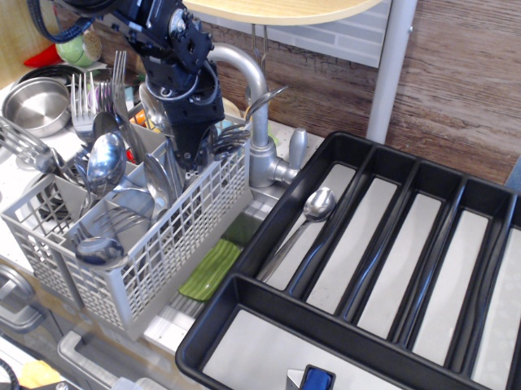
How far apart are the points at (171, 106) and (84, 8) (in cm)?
15.0
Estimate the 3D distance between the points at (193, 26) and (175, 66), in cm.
3.1
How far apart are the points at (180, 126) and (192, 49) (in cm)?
8.2
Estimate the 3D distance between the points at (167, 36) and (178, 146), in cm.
11.6
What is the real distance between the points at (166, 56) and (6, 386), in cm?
22.6
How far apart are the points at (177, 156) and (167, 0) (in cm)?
15.9
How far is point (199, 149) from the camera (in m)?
0.424
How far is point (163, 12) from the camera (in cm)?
29.4
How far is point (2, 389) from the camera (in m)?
0.256
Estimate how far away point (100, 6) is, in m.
0.241
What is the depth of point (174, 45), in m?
0.319
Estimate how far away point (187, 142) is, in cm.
40.9
